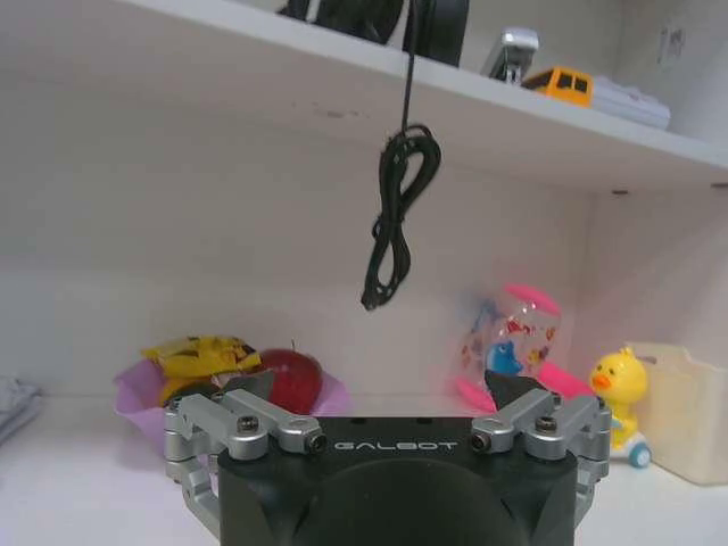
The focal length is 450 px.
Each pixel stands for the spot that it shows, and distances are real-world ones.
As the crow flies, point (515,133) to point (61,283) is 48.3 centimeters.
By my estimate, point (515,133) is 42.2 centimeters from the camera.
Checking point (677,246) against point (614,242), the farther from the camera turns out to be point (614,242).
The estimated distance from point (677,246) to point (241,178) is 55.4 centimeters.
